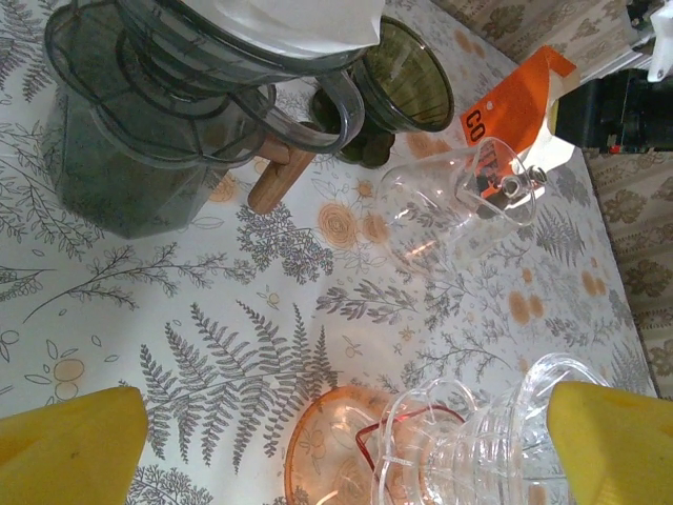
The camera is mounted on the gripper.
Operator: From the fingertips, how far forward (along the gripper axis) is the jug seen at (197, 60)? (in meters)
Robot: 0.071 meters in the pointing direction.
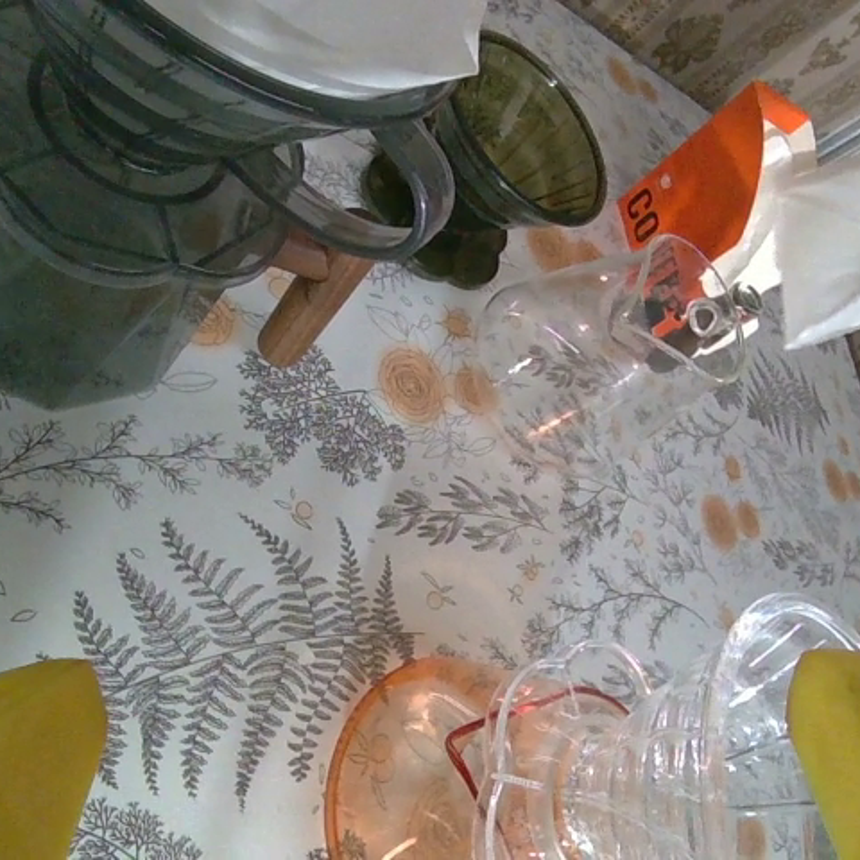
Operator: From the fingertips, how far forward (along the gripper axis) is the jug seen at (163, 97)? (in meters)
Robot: 0.071 meters in the pointing direction.
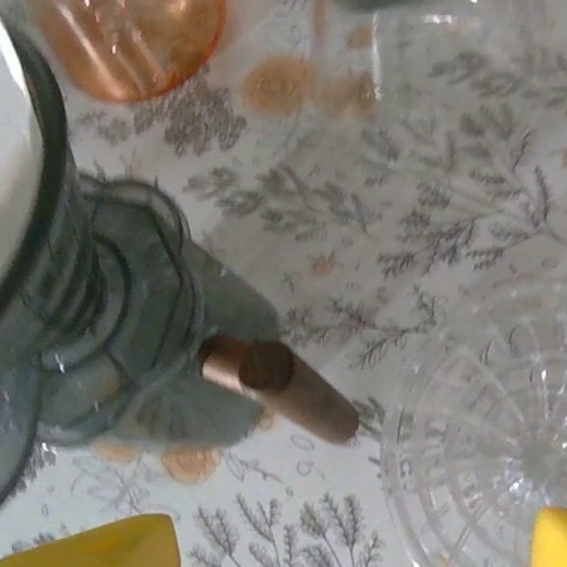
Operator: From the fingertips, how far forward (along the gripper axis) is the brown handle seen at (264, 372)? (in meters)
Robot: 0.084 meters in the pointing direction.
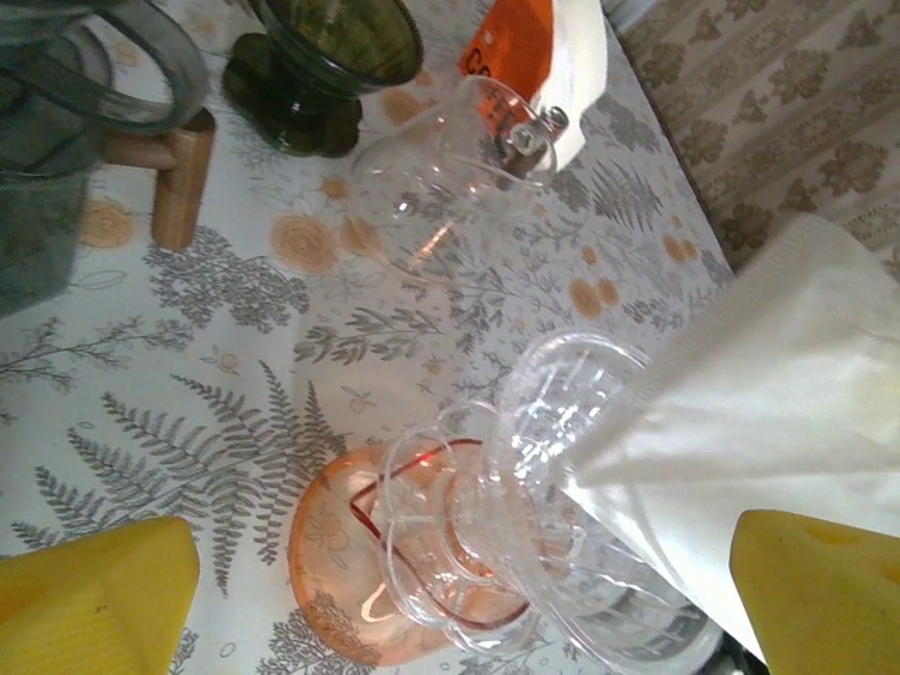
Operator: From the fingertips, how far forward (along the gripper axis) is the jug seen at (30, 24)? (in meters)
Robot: 0.069 meters in the pointing direction.
